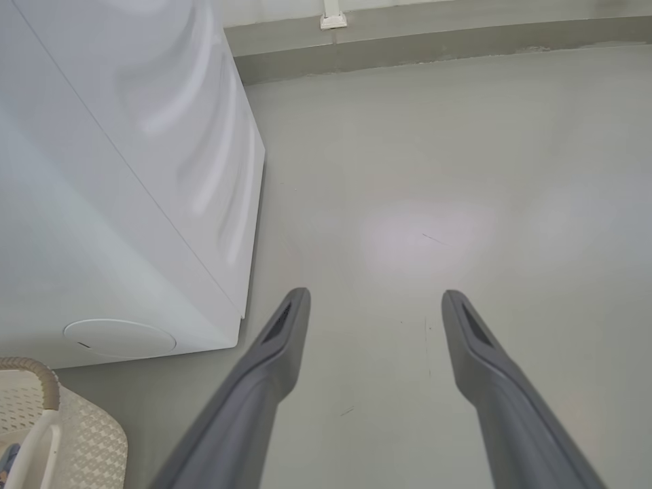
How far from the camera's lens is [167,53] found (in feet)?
1.07

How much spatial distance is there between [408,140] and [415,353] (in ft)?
1.36

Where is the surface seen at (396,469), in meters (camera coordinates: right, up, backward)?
(0.068, -0.219, -0.311)

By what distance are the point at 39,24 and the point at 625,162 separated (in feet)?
2.39

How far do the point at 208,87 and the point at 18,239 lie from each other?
26.5cm

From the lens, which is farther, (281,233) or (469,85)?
(469,85)

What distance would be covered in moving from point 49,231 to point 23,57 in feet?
0.36

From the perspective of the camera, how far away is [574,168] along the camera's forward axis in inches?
19.86

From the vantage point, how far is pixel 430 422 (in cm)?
32.8

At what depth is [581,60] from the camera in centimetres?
70.6

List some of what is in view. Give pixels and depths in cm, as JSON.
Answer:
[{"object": "wall skirting", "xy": [474, 41], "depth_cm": 76.2}]

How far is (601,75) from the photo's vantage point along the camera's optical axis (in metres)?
0.66

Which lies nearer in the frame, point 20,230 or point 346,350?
point 20,230

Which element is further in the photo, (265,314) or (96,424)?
(265,314)

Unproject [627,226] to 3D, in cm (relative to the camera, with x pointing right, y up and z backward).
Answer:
(43.3, 2.6, -42.0)

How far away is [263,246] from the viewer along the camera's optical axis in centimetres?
52.2

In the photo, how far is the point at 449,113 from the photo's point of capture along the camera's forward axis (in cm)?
65.5

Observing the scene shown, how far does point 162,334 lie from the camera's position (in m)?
0.36
